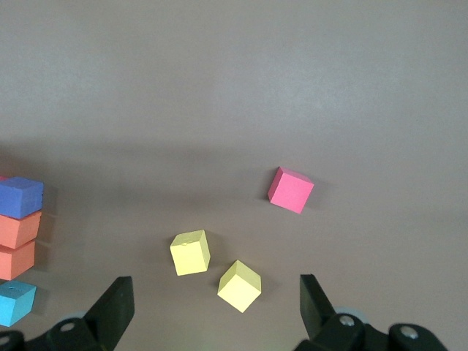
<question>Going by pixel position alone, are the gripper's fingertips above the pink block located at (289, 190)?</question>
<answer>no</answer>
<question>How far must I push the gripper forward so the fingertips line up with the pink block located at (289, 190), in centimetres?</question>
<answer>34 centimetres</answer>
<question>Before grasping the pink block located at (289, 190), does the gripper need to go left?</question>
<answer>no</answer>
